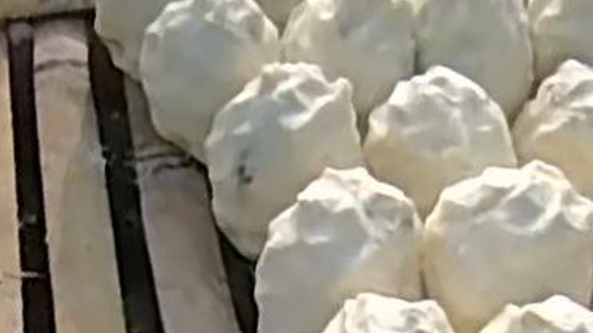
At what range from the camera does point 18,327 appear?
668 millimetres

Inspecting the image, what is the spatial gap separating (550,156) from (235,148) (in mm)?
172

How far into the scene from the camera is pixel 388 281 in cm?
59.0

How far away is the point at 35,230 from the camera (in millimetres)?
713

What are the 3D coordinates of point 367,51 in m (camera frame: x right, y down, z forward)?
(0.040, -0.066, 0.696)

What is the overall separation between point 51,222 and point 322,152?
0.18 metres

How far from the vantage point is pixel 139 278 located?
2.254 ft

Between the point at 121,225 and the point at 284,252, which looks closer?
the point at 284,252

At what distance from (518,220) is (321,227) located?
94mm

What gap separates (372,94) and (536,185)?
0.457 ft

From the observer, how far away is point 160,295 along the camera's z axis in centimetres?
67.7

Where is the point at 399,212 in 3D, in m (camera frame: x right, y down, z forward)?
(0.050, 0.023, 0.597)

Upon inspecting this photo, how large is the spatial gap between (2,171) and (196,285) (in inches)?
5.93

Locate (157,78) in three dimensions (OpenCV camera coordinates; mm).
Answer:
(-81, -51, 708)

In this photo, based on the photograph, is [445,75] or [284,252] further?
[445,75]

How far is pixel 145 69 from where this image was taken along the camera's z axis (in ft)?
2.34

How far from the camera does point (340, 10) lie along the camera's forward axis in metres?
0.69

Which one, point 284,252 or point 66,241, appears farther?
point 66,241

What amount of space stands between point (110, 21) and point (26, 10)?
0.08m

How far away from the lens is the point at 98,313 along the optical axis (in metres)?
0.67

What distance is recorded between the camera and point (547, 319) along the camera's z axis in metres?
0.55
